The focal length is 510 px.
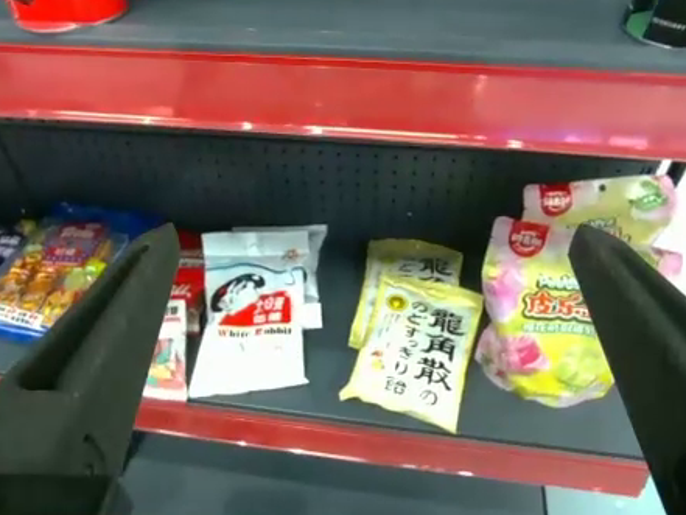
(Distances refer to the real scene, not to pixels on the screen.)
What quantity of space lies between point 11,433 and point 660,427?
10.3 cm

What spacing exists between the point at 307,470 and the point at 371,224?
487 mm

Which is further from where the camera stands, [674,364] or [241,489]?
[241,489]

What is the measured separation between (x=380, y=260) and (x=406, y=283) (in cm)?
6.2

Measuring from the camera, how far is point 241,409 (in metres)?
0.583

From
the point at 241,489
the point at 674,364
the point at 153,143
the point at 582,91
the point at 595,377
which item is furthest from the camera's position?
the point at 241,489

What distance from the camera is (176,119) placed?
28.2 centimetres

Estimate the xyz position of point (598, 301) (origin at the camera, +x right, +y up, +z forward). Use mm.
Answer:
(57, -10, 115)

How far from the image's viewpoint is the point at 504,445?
557 millimetres

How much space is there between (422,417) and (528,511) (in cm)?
47.7

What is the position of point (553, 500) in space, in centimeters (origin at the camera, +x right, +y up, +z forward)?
(38.1, -44.0, 93.1)

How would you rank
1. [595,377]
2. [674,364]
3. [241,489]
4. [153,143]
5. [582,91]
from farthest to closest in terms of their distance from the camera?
1. [241,489]
2. [153,143]
3. [595,377]
4. [582,91]
5. [674,364]

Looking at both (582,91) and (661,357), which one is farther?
(582,91)

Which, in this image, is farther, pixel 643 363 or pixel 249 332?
pixel 249 332

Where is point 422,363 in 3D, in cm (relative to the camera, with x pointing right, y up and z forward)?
(9.3, -12.3, 59.8)

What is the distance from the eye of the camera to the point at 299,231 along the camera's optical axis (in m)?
0.695

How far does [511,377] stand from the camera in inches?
22.73

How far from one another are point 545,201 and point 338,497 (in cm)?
64.2

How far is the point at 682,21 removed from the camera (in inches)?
10.02

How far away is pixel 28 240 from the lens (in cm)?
74.0

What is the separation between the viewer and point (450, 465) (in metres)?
0.574

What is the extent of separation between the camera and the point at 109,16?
0.977 ft

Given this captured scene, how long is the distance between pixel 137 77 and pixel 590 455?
0.559m
